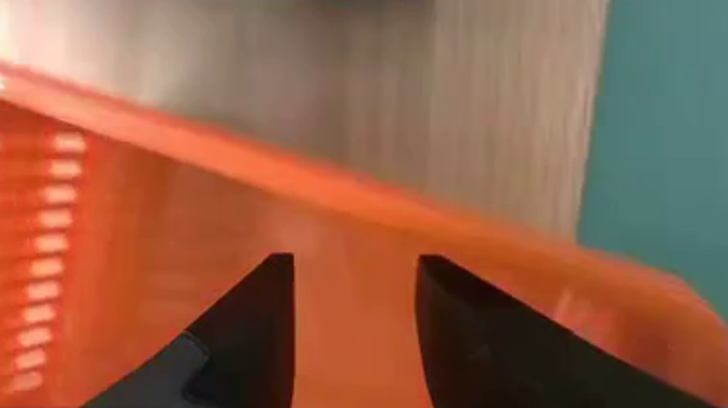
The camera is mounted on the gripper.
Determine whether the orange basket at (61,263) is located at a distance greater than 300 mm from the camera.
No
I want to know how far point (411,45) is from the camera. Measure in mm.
Approximately 142 mm
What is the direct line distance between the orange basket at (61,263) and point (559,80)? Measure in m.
Approximately 0.136 m
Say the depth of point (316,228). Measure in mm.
Approximately 160 mm
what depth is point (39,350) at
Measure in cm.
Approximately 16.9 cm
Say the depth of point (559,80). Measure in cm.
Approximately 13.5 cm
